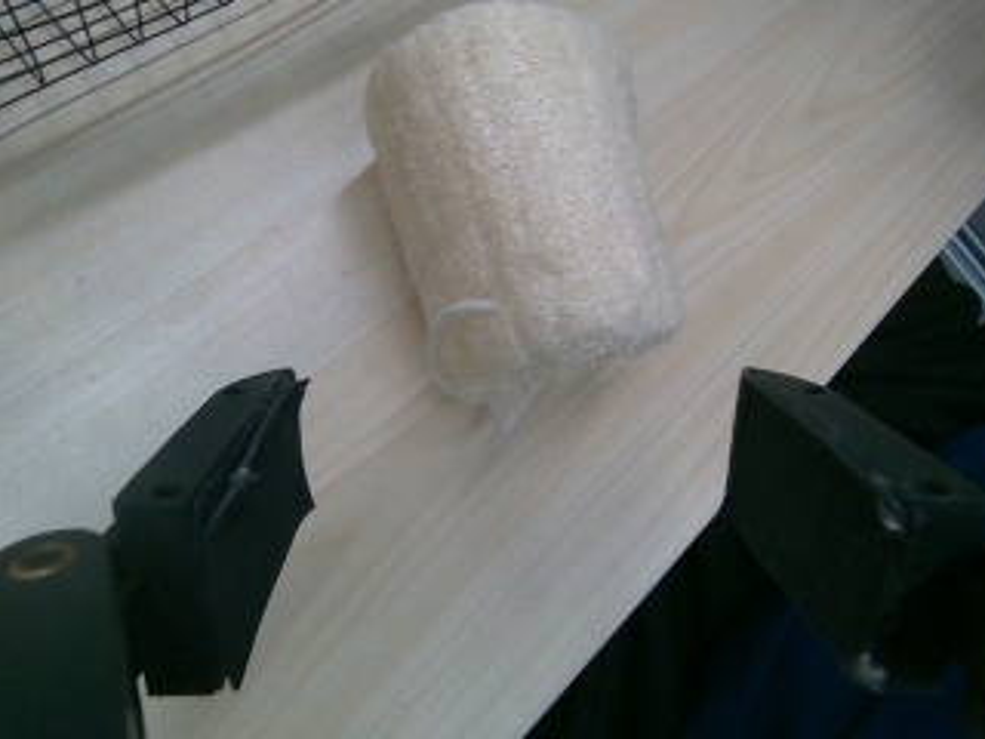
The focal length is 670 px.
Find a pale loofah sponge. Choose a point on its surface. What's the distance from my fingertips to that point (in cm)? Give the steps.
Where the fingertips would meet: pixel (509, 414), depth ≈ 11.4 cm
Pale loofah sponge: pixel (500, 90), depth ≈ 13.5 cm
Forward = object depth - fingertip depth = 13.5 - 11.4 = 2.1 cm
Right of the fingertips ≈ 0.0 cm
Down from the fingertips ≈ -6.4 cm
Total distance = √(forward² + right² + down²) = √(2.1² + 0.0² + (-6.4)²) = 6.7 cm
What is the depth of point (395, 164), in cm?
15.3
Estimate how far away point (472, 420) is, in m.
0.186
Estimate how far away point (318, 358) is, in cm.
17.7
